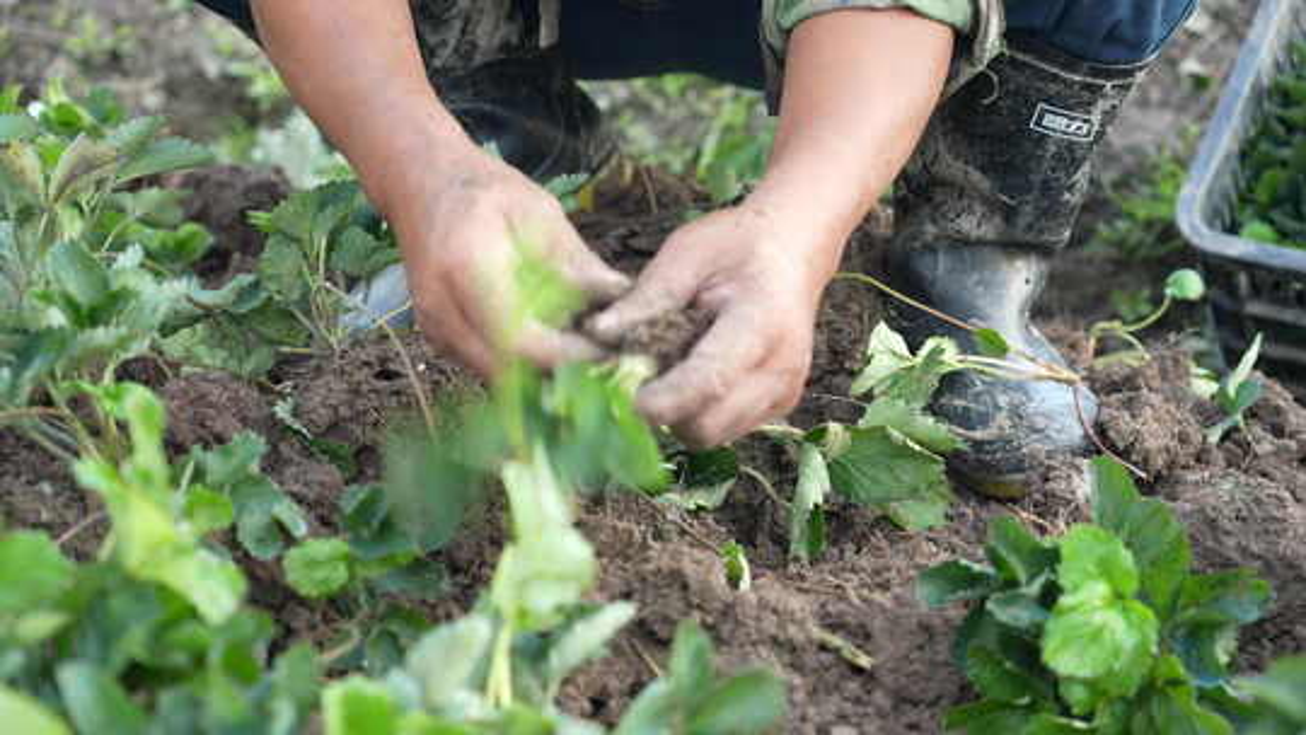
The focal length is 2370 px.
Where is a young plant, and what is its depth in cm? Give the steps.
Pixel: (879, 446)
Edge pixels: (804, 559), (949, 339)
Span in pixels = sqrt((949 - 804)**2 + (559 - 339)**2) = 263 px
Real span ~ 14.9 cm
Depth = focal length * real span / span in pixels = 2370 * 14.9 / 263 = 134.3 cm
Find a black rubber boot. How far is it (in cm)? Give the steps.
Pixel: (1002, 247)
Edge pixels: (983, 489), (1016, 39)
Span in pixels = sqrt((1016 - 983)**2 + (489 - 39)**2) = 451 px
Real span ~ 29.1 cm
Depth = focal length * real span / span in pixels = 2370 * 29.1 / 451 = 152.9 cm
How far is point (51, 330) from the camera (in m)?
1.142
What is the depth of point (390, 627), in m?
1.162
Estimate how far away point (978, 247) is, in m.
1.568
